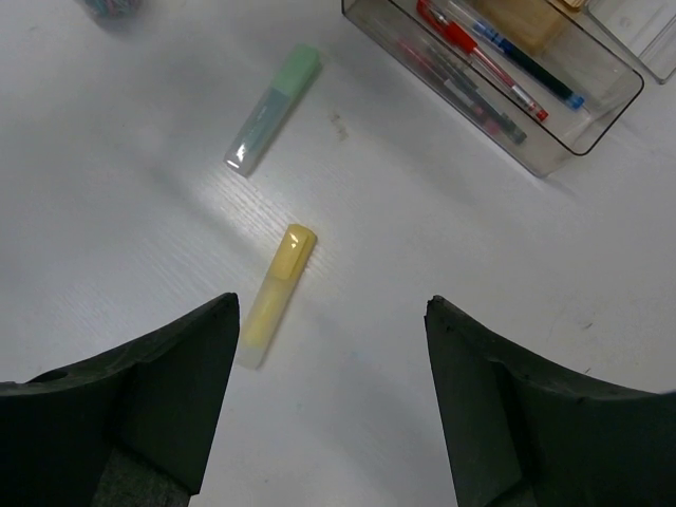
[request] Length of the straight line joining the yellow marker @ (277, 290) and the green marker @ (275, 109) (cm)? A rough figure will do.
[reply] 15 centimetres.
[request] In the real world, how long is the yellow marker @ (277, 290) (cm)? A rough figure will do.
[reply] 12 centimetres.
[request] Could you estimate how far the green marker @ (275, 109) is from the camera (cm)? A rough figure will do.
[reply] 33 centimetres.
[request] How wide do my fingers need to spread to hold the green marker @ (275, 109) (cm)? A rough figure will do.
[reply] 3 centimetres.
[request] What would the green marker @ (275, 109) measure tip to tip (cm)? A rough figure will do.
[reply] 12 centimetres.
